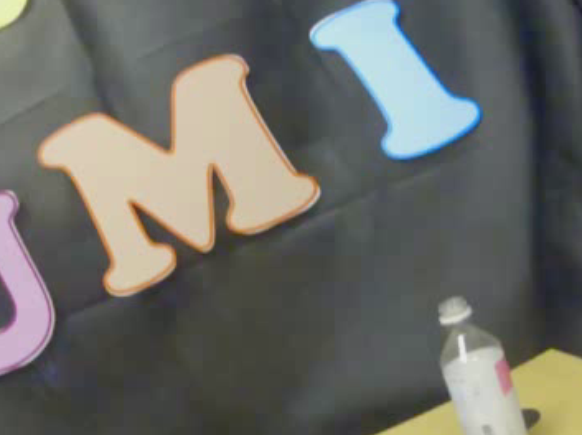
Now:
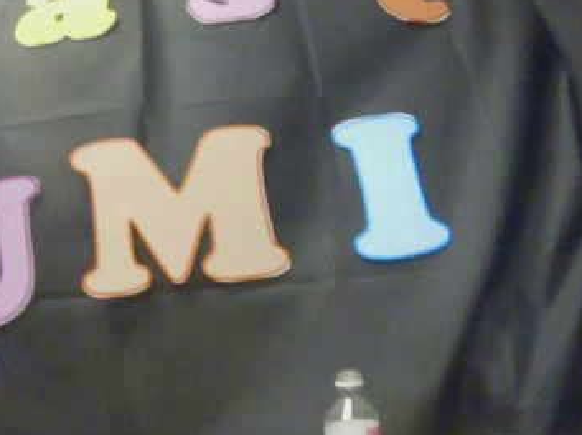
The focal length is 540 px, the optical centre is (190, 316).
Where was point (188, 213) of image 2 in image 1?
[189, 171]
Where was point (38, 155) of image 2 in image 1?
[4, 166]
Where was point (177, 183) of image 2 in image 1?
[164, 143]
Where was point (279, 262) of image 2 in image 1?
[308, 192]
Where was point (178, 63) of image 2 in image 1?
[113, 18]
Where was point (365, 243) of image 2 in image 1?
[392, 143]
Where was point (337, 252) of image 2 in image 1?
[366, 163]
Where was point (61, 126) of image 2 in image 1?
[16, 126]
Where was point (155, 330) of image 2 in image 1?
[200, 307]
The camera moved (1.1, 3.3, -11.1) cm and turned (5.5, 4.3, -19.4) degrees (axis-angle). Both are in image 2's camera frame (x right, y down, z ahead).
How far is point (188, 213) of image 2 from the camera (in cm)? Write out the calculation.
In image 1: (189, 171)
Lens distortion: too large to triangulate
Estimated depth ≈ 92.3 cm
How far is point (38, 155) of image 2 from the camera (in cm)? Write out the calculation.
In image 1: (4, 166)
Lens distortion: too large to triangulate
Estimated depth ≈ 96.6 cm
